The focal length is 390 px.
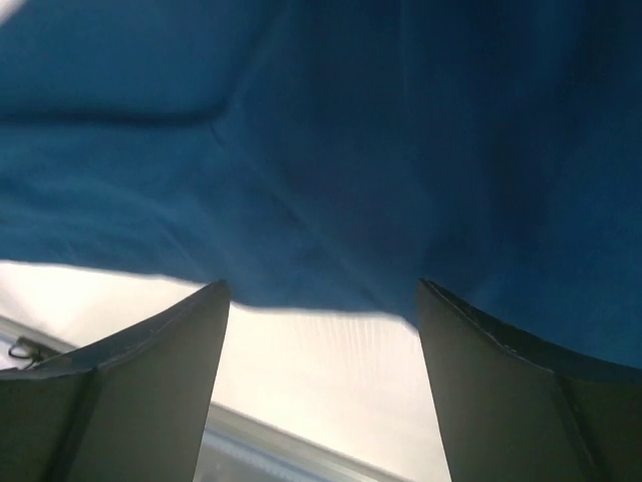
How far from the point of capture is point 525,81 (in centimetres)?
11.4

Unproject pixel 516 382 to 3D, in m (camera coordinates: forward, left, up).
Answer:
(0.069, -0.035, -0.026)

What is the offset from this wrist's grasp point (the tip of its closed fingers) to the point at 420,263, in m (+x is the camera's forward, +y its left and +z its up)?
(0.017, -0.043, 0.007)

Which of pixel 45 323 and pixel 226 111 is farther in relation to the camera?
pixel 45 323

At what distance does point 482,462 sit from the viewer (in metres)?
0.08

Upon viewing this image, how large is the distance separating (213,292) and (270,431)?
386 millimetres

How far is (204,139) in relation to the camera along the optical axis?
174 mm

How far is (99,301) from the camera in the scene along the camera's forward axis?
15.73 inches

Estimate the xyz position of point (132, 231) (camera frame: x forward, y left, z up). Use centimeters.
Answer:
(24.0, 12.4, 0.5)

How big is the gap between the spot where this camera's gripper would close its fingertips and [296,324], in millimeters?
139

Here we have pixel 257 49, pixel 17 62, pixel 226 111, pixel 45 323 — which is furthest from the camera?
pixel 45 323

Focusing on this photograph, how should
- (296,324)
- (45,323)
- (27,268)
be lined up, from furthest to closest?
1. (45,323)
2. (27,268)
3. (296,324)

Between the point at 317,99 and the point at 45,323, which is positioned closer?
the point at 317,99

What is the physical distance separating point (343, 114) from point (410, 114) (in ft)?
0.08

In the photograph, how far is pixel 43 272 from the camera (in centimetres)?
41.1

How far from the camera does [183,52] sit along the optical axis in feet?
0.49

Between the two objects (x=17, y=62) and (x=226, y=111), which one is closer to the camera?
(x=226, y=111)

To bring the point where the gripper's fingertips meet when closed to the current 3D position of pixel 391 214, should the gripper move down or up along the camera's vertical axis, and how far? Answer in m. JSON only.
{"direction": "up", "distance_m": 0.028}

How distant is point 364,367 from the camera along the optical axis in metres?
0.28

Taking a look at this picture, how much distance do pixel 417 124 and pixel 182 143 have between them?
0.11m

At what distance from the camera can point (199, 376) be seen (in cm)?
10.9

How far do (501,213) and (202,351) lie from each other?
0.12 m

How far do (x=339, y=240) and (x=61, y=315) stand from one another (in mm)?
470

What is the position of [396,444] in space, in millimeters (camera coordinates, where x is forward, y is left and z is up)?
(342, -65, -188)

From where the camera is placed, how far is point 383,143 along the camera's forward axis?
5.58 inches

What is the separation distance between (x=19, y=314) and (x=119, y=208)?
0.47 m

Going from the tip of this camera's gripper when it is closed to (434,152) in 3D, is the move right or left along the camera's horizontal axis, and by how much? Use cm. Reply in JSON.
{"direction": "right", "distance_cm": 4.1}
